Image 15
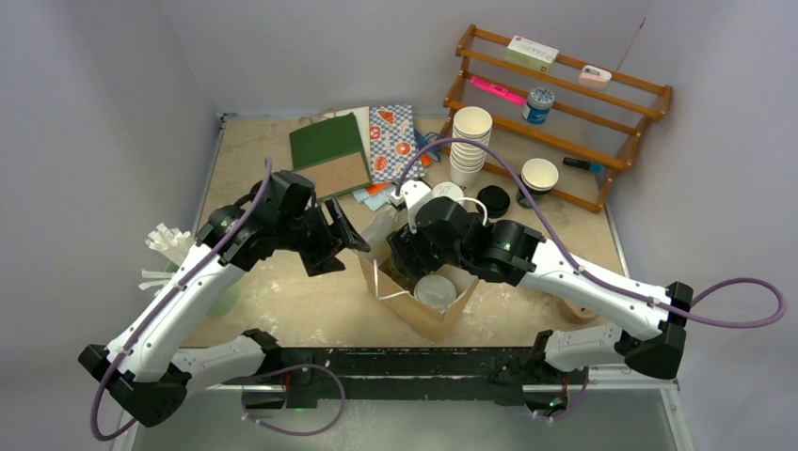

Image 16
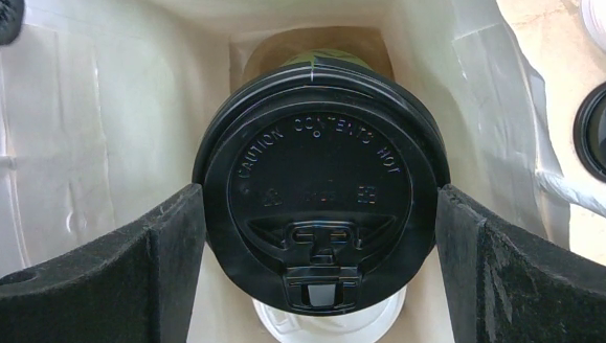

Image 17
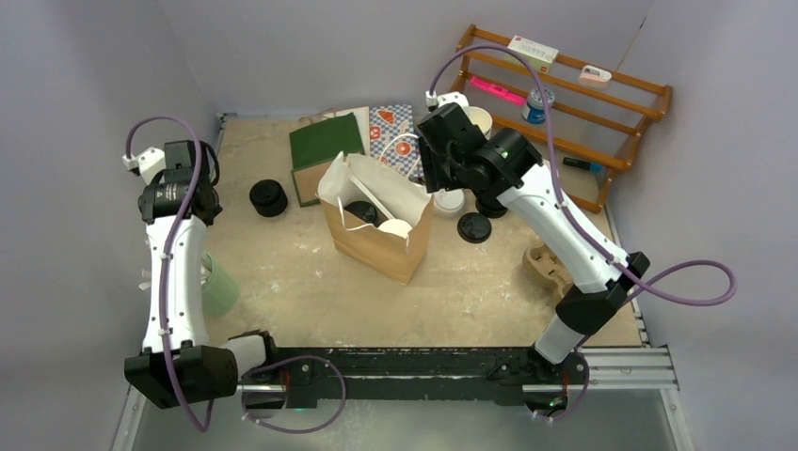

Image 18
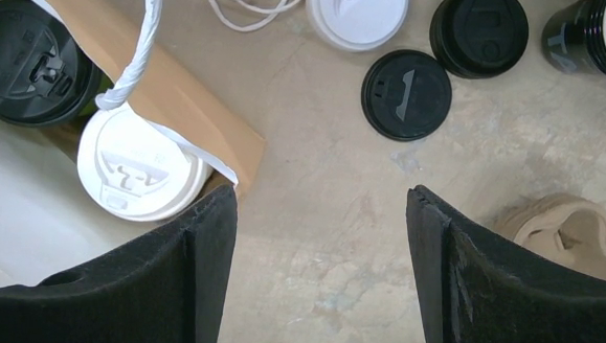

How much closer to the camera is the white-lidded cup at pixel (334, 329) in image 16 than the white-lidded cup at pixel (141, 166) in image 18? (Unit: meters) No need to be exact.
0.07 meters
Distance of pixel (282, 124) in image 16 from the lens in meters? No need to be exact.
0.14 meters
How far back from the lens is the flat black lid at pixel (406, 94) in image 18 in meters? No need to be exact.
0.43 meters
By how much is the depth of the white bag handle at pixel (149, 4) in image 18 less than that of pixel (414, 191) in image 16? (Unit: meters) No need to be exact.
0.04 meters
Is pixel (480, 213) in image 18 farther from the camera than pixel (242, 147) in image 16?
yes
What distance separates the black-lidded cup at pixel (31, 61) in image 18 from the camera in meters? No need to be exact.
0.31 meters
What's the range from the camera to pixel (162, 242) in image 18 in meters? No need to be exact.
0.10 meters
